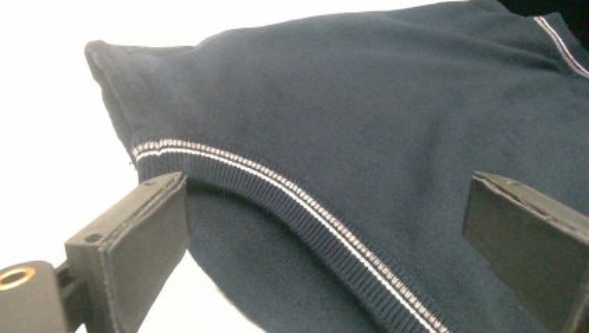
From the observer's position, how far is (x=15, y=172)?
0.141 m

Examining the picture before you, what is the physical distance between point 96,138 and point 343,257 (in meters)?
0.143

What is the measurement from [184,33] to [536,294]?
10.15 inches

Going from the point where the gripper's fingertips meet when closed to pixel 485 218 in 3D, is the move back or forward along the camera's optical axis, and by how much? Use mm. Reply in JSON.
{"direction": "back", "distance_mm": 28}

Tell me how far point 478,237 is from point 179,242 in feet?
0.296

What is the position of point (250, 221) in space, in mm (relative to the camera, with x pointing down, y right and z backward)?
(27, -21, -147)

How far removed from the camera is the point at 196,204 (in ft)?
0.465

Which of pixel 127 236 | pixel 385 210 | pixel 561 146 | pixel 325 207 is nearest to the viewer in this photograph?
pixel 127 236

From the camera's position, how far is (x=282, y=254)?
5.52 inches

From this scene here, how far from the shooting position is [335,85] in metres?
0.234

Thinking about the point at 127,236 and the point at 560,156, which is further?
the point at 560,156

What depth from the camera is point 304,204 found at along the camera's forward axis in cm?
14.7

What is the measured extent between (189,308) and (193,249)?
0.024 meters

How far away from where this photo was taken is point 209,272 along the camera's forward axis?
121 mm

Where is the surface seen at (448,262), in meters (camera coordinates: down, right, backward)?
(0.051, 0.081, -0.156)

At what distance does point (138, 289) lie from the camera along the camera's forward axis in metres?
0.070

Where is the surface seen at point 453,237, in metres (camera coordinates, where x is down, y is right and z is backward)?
(0.040, 0.089, -0.166)

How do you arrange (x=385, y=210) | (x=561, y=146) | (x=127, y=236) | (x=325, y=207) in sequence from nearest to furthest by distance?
(x=127, y=236) → (x=325, y=207) → (x=385, y=210) → (x=561, y=146)

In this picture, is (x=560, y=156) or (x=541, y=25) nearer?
(x=560, y=156)

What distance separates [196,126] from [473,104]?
8.91 inches

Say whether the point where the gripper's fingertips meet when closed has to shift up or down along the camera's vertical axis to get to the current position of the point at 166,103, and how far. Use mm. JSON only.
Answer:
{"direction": "up", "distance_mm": 42}

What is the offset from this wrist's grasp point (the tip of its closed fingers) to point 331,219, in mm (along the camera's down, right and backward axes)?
(19, 7, -31)

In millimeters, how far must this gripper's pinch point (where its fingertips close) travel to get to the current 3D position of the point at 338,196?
57

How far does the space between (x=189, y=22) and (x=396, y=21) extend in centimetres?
20.2

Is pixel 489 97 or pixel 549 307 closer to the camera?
pixel 549 307

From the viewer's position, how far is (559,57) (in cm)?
32.7

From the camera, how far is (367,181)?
0.588 ft
